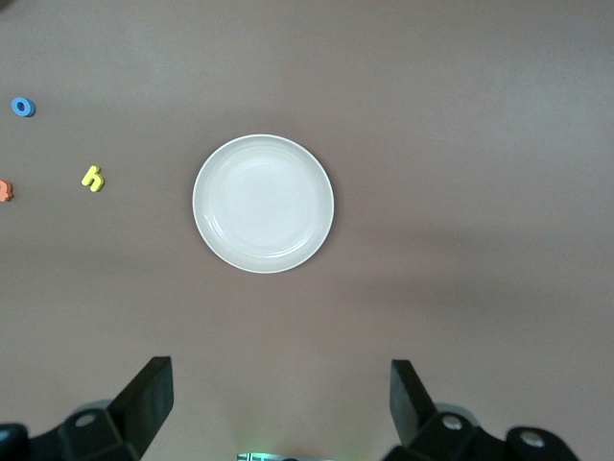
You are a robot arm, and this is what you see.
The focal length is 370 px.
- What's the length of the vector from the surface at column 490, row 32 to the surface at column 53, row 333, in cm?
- Somewhere around 80 cm.
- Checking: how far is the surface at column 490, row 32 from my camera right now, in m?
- I'd say 0.48 m.
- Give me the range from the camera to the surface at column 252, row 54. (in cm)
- I'd estimate 49 cm.
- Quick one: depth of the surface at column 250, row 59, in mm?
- That's 496 mm.
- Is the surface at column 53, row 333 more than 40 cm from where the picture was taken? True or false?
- True
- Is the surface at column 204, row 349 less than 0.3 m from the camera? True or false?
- False
